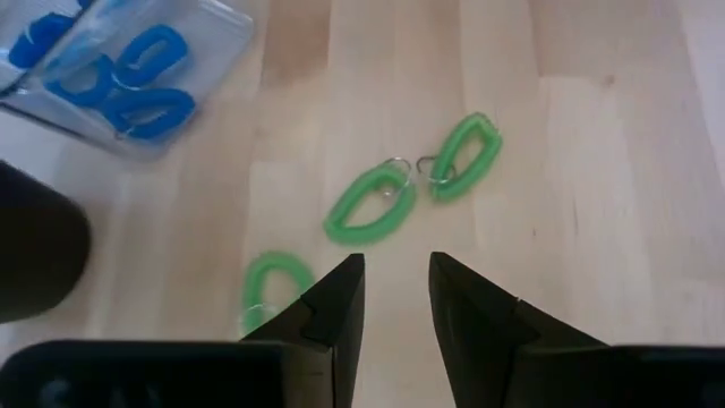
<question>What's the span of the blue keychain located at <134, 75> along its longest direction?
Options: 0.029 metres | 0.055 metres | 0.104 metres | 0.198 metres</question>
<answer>0.055 metres</answer>
